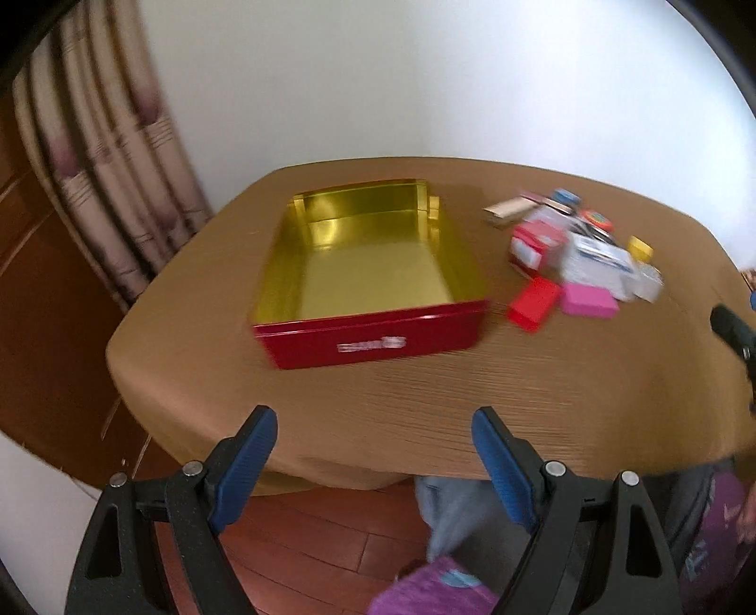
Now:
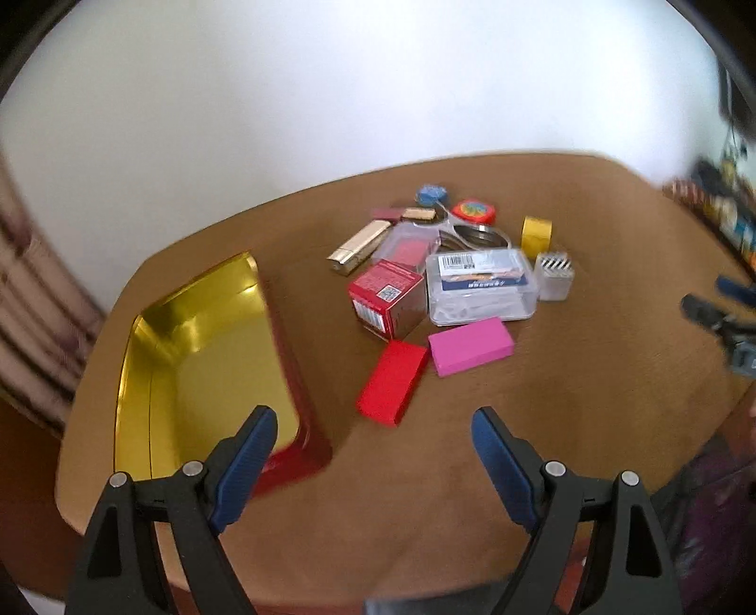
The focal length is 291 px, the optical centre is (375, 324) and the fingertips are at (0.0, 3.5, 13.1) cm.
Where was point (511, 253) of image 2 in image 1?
[623, 252]
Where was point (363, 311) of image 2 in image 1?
[520, 247]
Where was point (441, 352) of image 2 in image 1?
[573, 292]
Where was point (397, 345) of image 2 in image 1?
[541, 280]
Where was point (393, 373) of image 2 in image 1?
[538, 295]
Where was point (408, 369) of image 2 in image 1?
[548, 296]
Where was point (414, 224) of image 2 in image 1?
[553, 210]
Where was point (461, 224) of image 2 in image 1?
[588, 223]
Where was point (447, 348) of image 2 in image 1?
[577, 292]
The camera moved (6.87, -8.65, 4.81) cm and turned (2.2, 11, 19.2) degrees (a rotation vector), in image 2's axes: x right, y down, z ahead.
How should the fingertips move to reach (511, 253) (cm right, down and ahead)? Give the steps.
Match in image 1: (623, 252)
Lens distortion: too large to triangulate
Depth ≈ 22.8 cm
Right of the camera ≈ 11.8 cm
Down from the camera ≈ -6.2 cm
Offset = (right, down, depth) - fingertips = (11.8, -6.2, 22.8) - (0.0, 3.5, 13.1) = (11.8, -9.7, 9.7) cm
Between the fingers? no
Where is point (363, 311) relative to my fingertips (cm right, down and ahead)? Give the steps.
Match in image 1: (520, 247)
Lens distortion: too large to triangulate
Depth ≈ 22.5 cm
Right of the camera = (x - centre x) * depth / focal length = (363 - 375) * 22.5 / 291 = -0.9 cm
Down from the camera = (y - centre y) * depth / focal length = (311 - 324) * 22.5 / 291 = -1.0 cm
Offset = (right, down, depth) - fingertips = (-0.9, -1.0, 22.5) - (0.0, 3.5, 13.1) = (-0.9, -4.5, 9.4) cm
Between the fingers? no
